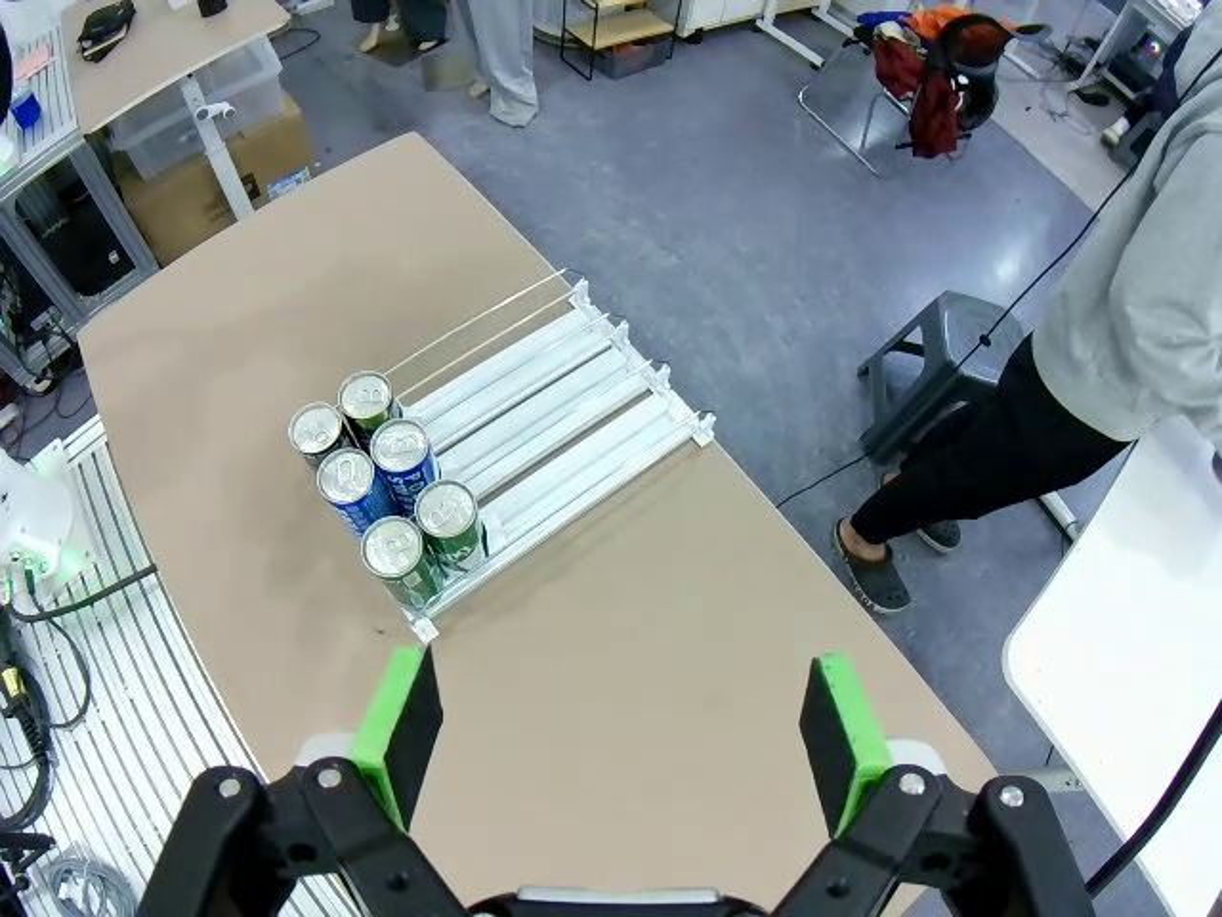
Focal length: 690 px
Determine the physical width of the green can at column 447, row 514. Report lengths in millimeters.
47 millimeters
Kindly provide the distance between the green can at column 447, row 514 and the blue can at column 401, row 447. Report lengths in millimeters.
75 millimeters
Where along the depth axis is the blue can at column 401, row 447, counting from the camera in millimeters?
573 millimeters
